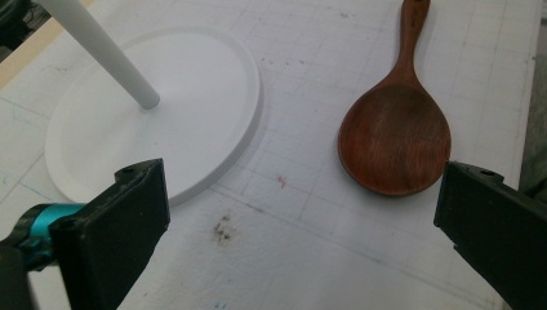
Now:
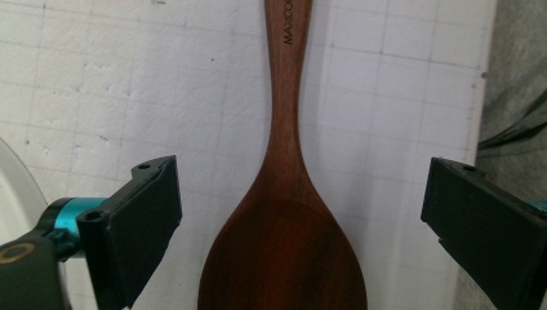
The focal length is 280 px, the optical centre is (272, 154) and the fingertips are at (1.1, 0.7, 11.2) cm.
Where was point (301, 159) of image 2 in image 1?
[413, 71]
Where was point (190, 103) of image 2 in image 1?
[351, 53]
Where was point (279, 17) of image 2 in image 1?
[409, 17]
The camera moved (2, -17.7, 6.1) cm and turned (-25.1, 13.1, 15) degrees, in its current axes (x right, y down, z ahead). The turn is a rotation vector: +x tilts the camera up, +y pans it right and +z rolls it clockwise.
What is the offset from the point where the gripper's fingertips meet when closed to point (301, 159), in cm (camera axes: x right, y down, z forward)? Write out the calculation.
Same point in image 1: (413, 71)
Lens distortion: small
Corrected for the turn = (413, 71) rotated by (25.1, -13.1, -15) degrees = (320, -114)
Disparity in y = -114 − 159 = -273 px
Pixels from centre = -114 − 154 = -268 px
Depth = (focal length × move down − pixels from centre × move ahead) ÷ disparity = (280 × (-17.7) − (-268) × 6.1) ÷ (-273) = (-4956 − (-1634.8)) ÷ (-273) = -3321.2 ÷ (-273) = 12.2 cm
Right of the camera = (x − centre x) × depth ÷ focal length = (301 − 272) × 12.2 ÷ 280 = 1.3 cm
Down from the camera = (y − centre y) × depth ÷ focal length = (159 − 154) × 12.2 ÷ 280 = 0.2 cm
From the fingertips = (right, down, depth) − fingertips = (1.3, 0.2, 12.2) − (1.1, 0.7, 11.2) = (0.2, -0.5, 1.0) cm
Would closing now pinch that exact spot? maybe
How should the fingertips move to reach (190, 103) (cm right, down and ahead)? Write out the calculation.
Same point in image 1: (351, 53)
Lens distortion: small
Corrected for the turn = (351, 53) rotated by (25.1, -13.1, -15) degrees = (243, -133)
Disparity in y = -133 − 103 = -236 px
Pixels from centre = -133 − 154 = -287 px
Depth = (focal length × move down − pixels from centre × move ahead) ÷ disparity = (280 × (-17.7) − (-287) × 6.1) ÷ (-236) = (-4956 − (-1750.7)) ÷ (-236) = -3205.3 ÷ (-236) = 13.6 cm
Right of the camera = (x − centre x) × depth ÷ focal length = (190 − 272) × 13.6 ÷ 280 = -4.0 cm
Down from the camera = (y − centre y) × depth ÷ focal length = (103 − 154) × 13.6 ÷ 280 = -2.5 cm
From the fingertips = (right, down, depth) − fingertips = (-4.0, -2.5, 13.6) − (1.1, 0.7, 11.2) = (-5.1, -3.2, 2.4) cm
Would closing now pinch that exact spot? no
